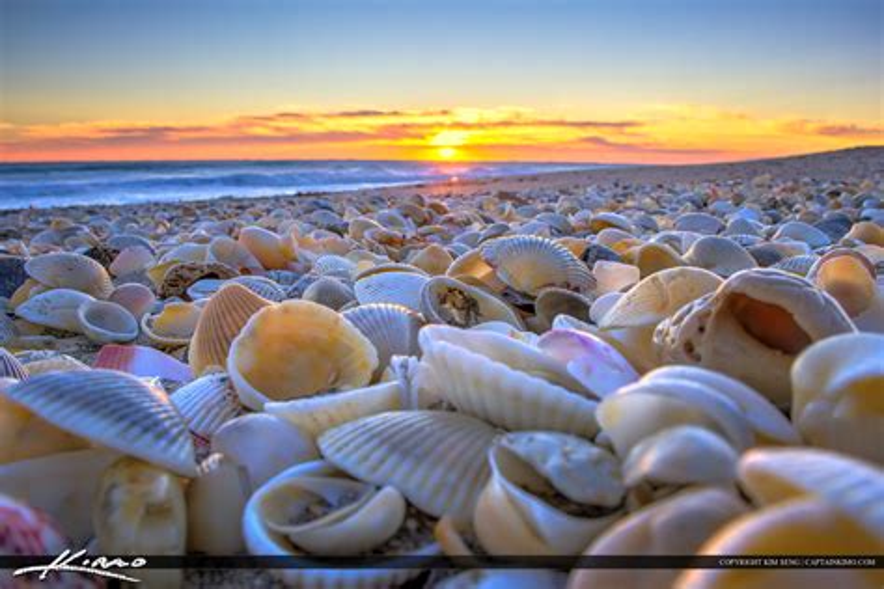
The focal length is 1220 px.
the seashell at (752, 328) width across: 34 millimeters
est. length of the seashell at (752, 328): 48 millimeters
